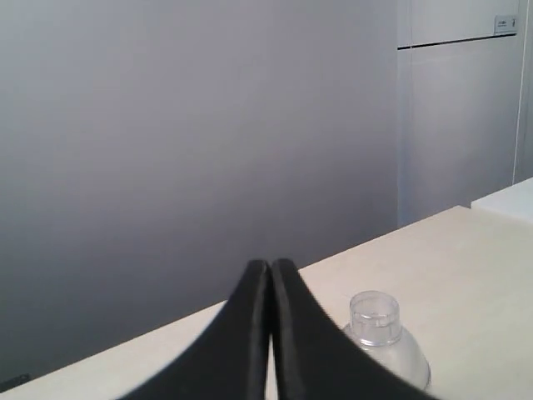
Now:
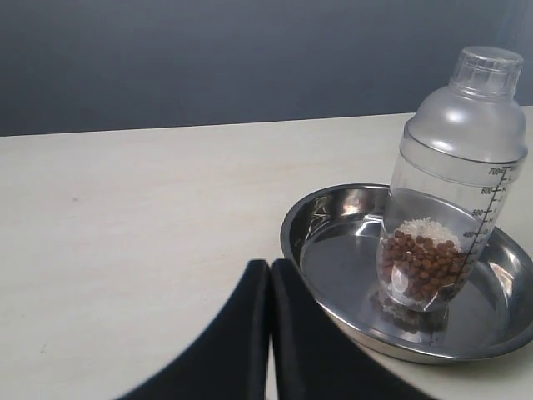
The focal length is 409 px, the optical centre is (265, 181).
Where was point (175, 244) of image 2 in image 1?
out of view
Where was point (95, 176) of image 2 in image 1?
out of view
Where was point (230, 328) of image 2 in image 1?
on the gripper
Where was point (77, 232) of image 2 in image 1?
out of view
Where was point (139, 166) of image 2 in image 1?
out of view
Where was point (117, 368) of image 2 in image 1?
out of view
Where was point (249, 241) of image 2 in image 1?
out of view
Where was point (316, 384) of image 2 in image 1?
on the gripper
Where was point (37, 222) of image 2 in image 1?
out of view
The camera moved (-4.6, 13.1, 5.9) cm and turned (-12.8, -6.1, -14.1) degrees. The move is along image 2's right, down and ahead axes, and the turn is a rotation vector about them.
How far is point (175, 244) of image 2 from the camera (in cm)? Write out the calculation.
In image 1: out of view, so can't triangulate
Depth by eye ≈ 41.4 cm
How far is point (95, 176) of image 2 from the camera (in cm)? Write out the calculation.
In image 1: out of view, so can't triangulate
Depth by eye ≈ 51.5 cm
